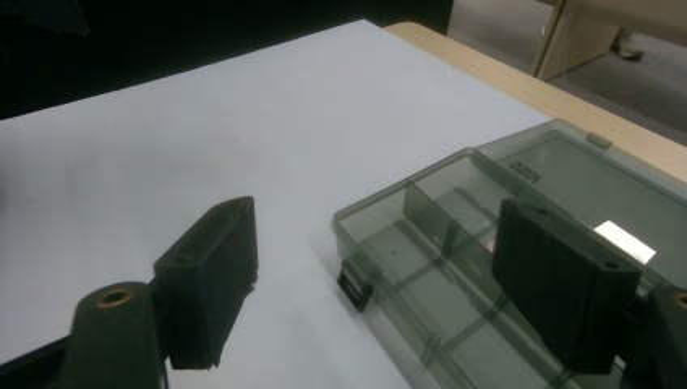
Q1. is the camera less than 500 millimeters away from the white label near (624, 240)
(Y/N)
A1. Y.

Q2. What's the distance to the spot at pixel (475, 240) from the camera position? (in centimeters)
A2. Depth: 22 centimeters.

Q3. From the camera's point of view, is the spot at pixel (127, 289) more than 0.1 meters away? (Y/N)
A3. N.

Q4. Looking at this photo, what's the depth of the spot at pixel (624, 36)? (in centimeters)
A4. The depth is 172 centimeters.

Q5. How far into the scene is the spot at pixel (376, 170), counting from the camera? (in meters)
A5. Around 0.32 meters.

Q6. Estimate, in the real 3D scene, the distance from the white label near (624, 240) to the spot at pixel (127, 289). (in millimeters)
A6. Around 308 millimeters.

